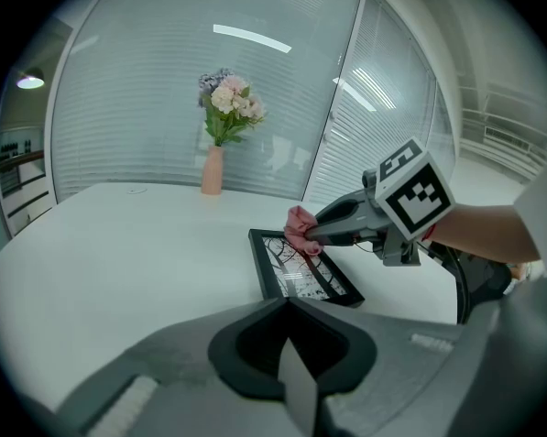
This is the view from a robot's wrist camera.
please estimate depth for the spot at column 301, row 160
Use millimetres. 504 mm.
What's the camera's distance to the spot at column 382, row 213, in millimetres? 125 mm.
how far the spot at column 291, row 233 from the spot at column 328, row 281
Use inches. 3.6 in.
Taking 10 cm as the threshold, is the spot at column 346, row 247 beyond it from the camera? Yes.
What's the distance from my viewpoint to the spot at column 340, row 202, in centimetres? 20.1 cm.
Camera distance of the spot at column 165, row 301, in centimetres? 9.0 cm.
